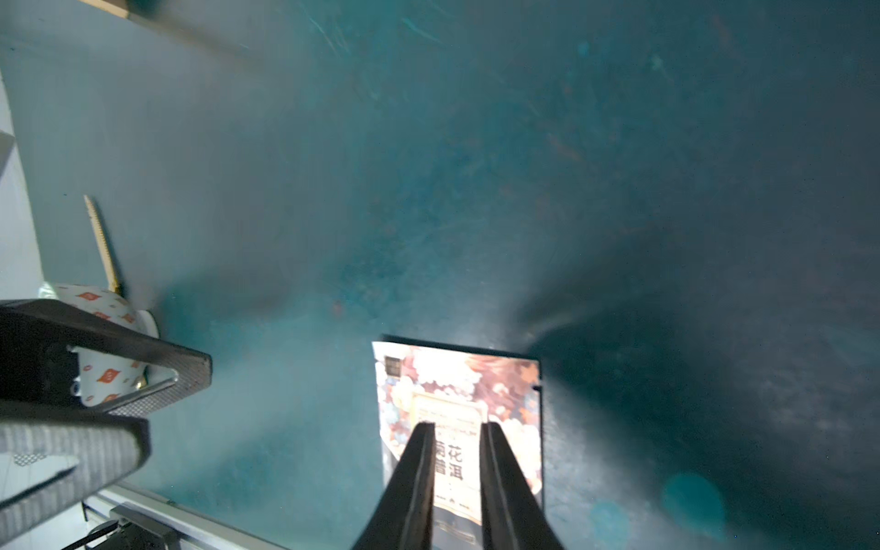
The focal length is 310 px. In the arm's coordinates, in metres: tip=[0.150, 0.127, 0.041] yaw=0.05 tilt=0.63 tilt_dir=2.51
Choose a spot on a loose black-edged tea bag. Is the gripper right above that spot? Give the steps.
Loose black-edged tea bag: pixel (457, 380)
Spot straight below the gripper: (489, 399)
Gap right in the image ≈ -0.014 m
Gap up in the image ≈ 0.004 m
Image right, in the arm's axes = (cos(yaw), sin(yaw)) = (cos(0.05), sin(0.05)) = (0.999, 0.050)
Image up, in the arm's axes = (-sin(yaw), cos(yaw)) = (-0.050, 0.999)
Move = gap right × image right + gap up × image up = -0.014 × (0.999, 0.050) + 0.004 × (-0.050, 0.999) = (-0.014, 0.003) m
New position = tip + move = (0.150, 0.127) + (-0.014, 0.003) = (0.136, 0.130) m
Distance to move = √((-0.014)² + 0.003²) = 0.014 m
Lined up (within 0.02 m)? 0.014 < 0.02, so yes
